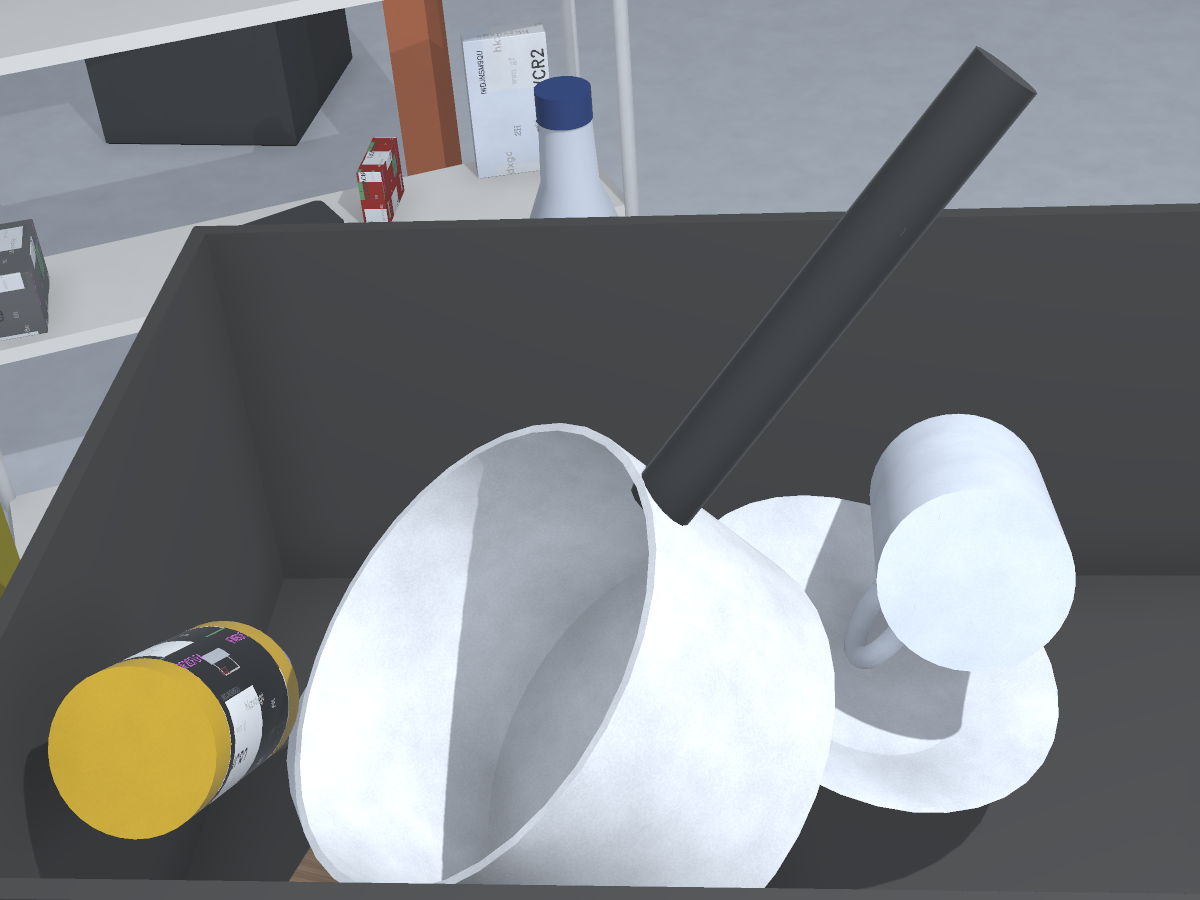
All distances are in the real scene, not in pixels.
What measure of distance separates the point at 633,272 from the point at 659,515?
0.297 metres

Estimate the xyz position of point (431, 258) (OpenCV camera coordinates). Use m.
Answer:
(-0.080, -0.091, 0.821)

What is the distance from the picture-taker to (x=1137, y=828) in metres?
0.772

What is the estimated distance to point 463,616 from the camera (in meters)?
0.665

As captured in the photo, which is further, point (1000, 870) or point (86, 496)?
point (1000, 870)

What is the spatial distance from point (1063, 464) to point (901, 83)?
219.1 centimetres

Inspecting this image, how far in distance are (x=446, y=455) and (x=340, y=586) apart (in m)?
0.108

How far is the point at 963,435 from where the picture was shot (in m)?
0.743

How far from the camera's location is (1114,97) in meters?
2.851

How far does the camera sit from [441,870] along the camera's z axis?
2.043ft

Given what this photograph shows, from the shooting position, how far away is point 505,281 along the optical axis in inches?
32.50

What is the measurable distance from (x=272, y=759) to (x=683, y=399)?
0.268 metres

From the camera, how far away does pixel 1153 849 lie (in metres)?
0.762

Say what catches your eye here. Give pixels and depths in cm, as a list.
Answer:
- bottle (171, 728): 58.8 cm

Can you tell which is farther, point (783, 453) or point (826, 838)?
point (783, 453)

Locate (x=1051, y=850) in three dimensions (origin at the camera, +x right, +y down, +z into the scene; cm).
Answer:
(20.1, 17.8, 76.6)

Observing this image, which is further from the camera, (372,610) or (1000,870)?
(1000,870)

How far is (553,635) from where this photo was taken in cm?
68.6
